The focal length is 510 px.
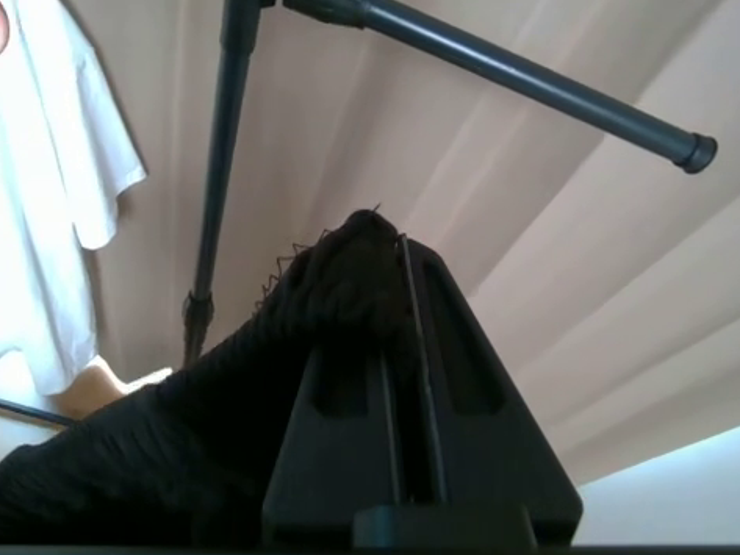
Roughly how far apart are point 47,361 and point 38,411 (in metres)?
0.443

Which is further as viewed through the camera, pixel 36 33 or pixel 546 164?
pixel 546 164

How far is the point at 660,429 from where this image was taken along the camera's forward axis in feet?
3.445

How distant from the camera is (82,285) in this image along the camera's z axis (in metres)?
0.783

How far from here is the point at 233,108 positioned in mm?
351

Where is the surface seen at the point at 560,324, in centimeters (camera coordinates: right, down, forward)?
(31.0, 7.6, 84.4)

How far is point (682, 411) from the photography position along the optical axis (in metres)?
0.989

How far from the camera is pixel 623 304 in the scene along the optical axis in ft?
2.557

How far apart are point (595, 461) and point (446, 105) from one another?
1010 millimetres

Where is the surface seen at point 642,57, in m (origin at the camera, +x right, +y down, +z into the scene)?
(0.267, -0.217, 0.506)

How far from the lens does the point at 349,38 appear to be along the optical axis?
1.786 feet

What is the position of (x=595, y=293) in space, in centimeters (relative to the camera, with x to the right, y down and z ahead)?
(33.5, 2.3, 77.1)

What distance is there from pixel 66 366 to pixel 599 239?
89.1 centimetres

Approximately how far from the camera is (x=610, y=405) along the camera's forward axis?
1.019m

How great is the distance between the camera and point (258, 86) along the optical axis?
607 mm

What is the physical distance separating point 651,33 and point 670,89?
60 millimetres

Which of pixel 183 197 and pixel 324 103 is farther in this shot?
pixel 183 197

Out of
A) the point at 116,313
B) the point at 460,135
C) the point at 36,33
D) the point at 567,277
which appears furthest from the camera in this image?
the point at 116,313

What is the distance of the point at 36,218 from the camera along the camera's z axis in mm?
623

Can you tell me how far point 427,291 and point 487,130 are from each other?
53.2cm

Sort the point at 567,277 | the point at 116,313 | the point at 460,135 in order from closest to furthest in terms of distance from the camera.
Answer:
the point at 460,135 < the point at 567,277 < the point at 116,313

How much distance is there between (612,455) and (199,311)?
40.77 inches

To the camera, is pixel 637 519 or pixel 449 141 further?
pixel 637 519
